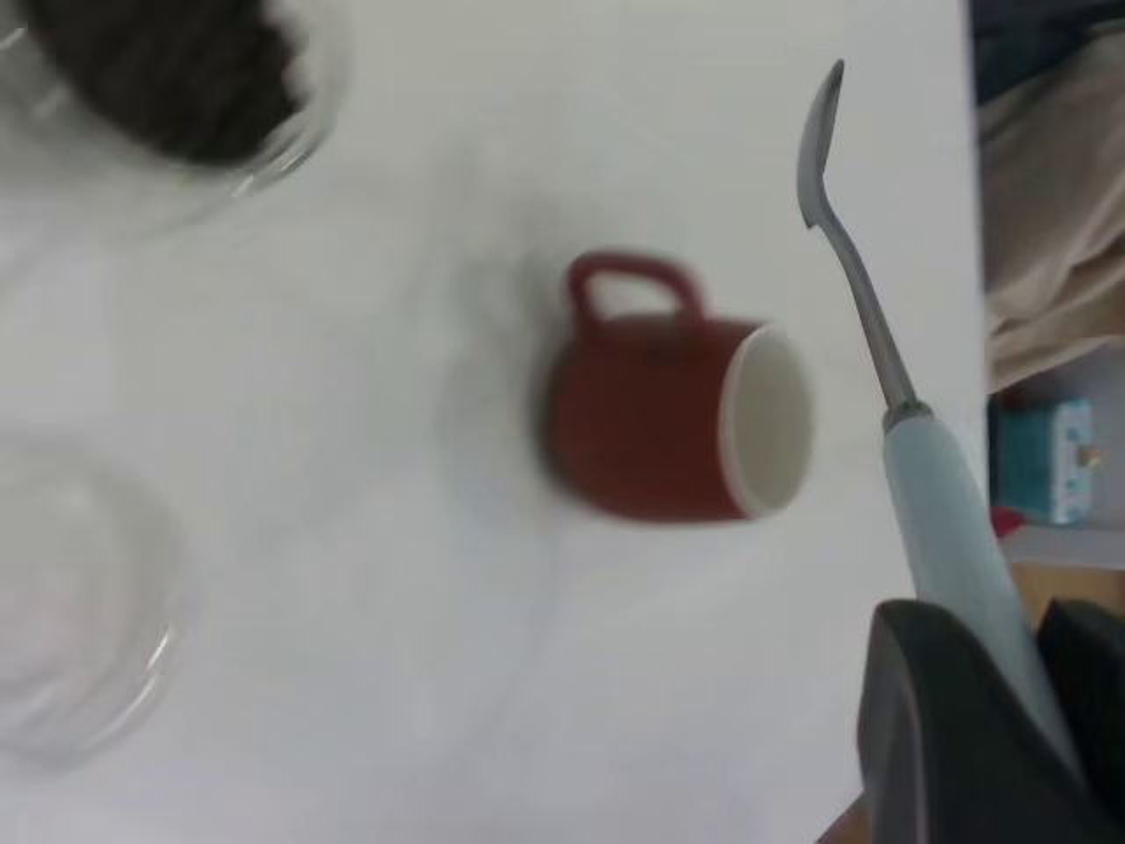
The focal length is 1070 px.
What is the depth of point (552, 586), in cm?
46.2
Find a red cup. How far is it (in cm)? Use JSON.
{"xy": [668, 412], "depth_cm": 41.0}
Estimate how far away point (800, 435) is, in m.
0.450
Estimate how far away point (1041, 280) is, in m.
0.996
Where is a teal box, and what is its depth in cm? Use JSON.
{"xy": [1043, 459], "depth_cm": 163.6}
